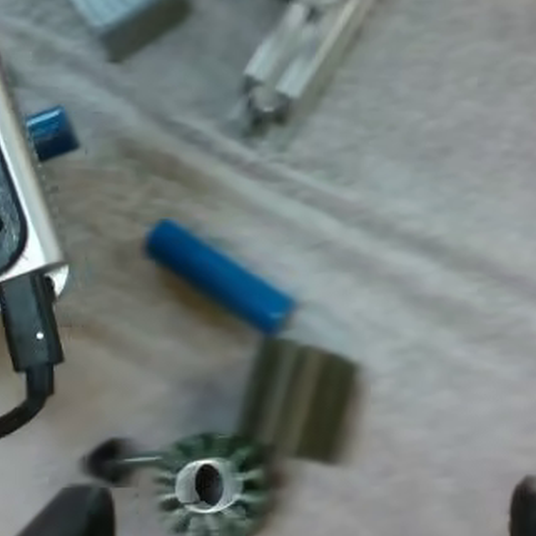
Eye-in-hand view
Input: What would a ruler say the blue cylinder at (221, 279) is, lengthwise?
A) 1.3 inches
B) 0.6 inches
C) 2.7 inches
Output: C)
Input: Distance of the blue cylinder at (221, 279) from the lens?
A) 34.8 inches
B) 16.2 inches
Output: B)
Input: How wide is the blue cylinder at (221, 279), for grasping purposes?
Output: 0.7 inches.
